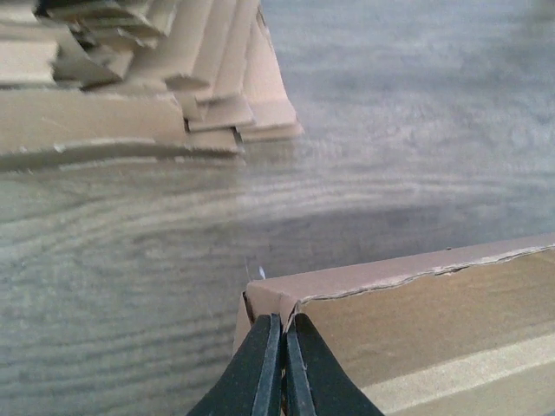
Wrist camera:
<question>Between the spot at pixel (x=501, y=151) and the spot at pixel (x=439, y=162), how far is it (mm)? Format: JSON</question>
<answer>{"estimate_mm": 81}</answer>
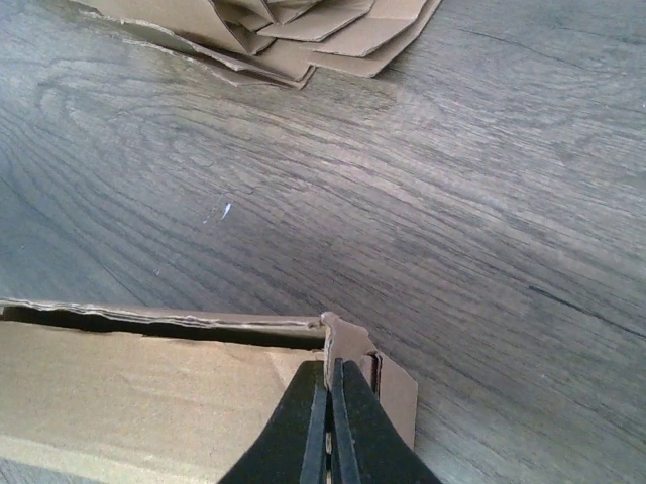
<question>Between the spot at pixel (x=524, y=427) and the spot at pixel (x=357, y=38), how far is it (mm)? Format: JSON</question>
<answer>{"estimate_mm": 240}</answer>
